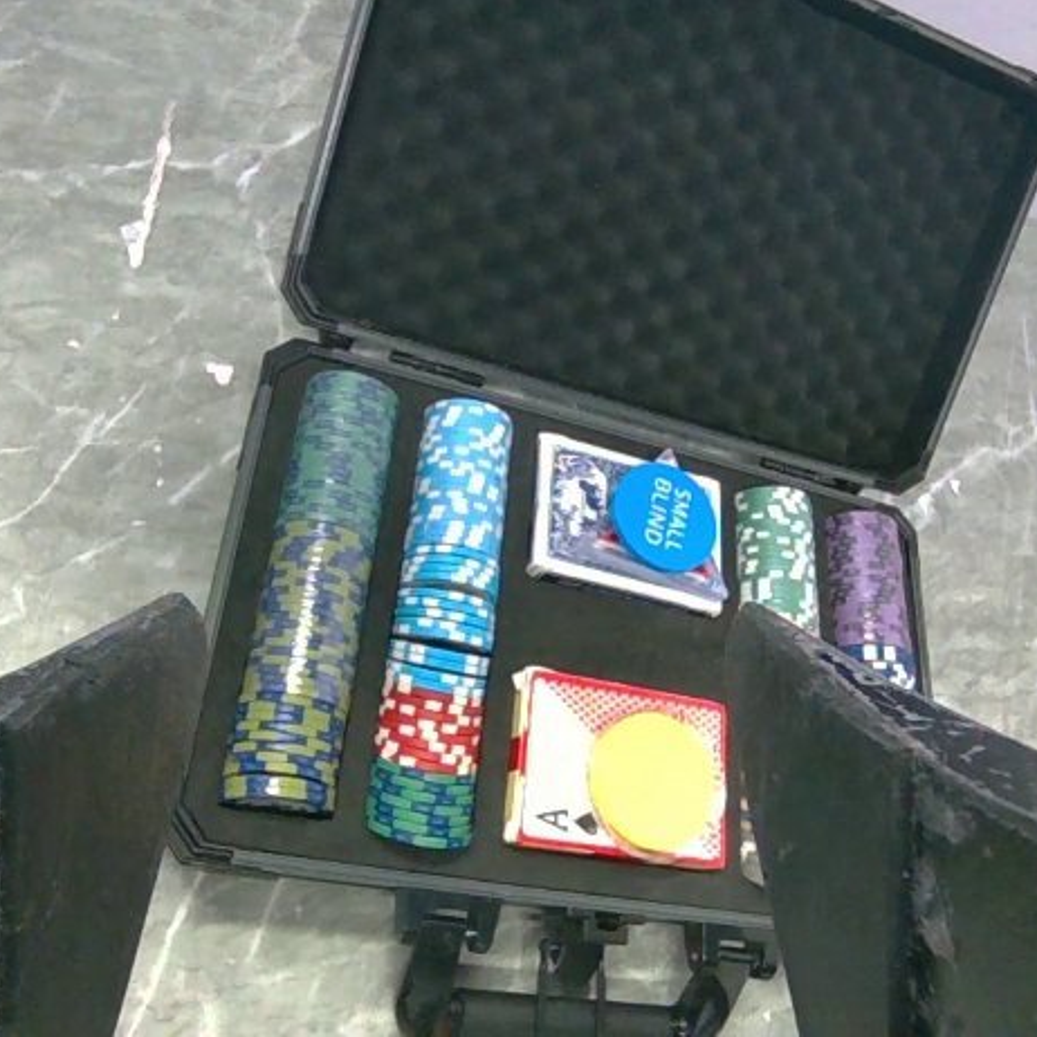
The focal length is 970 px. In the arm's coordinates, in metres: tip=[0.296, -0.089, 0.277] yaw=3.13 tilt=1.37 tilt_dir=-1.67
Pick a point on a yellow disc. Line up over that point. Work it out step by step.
Yellow disc: at (654, 768)
Where the gripper would land: (249, 816)
Error right in the image ≈ 0.144 m
Error up in the image ≈ 0.023 m
Image right, in the arm's axes = (cos(yaw), sin(yaw)) = (cos(3.13), sin(3.13)) = (-1.000, 0.012)
Image up, in the arm's axes = (-sin(yaw), cos(yaw)) = (-0.012, -1.000)
Move = error right · image right + error up · image up = 0.144 · (-1.000, 0.012) + 0.023 · (-0.012, -1.000) = (-0.144, -0.021) m
Target = tip + move = (0.296, -0.089) + (-0.144, -0.021) = (0.152, -0.110) m
Distance to move = √((-0.144)² + (-0.021)²) = 0.146 m
Lined up already (within 0.02 m)? 0.146 ≥ 0.02, so no
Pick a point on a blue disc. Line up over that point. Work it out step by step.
Blue disc: at (661, 503)
Where the gripper would land: (249, 816)
Error right in the image ≈ 0.152 m
Error up in the image ≈ 0.134 m
Image right, in the arm's axes = (cos(yaw), sin(yaw)) = (cos(3.13), sin(3.13)) = (-1.000, 0.012)
Image up, in the arm's axes = (-sin(yaw), cos(yaw)) = (-0.012, -1.000)
Move = error right · image right + error up · image up = 0.152 · (-1.000, 0.012) + 0.134 · (-0.012, -1.000) = (-0.154, -0.132) m
Target = tip + move = (0.296, -0.089) + (-0.154, -0.132) = (0.142, -0.221) m
Distance to move = √((-0.154)² + (-0.132)²) = 0.203 m
Lined up already (within 0.02 m)? 0.203 ≥ 0.02, so no
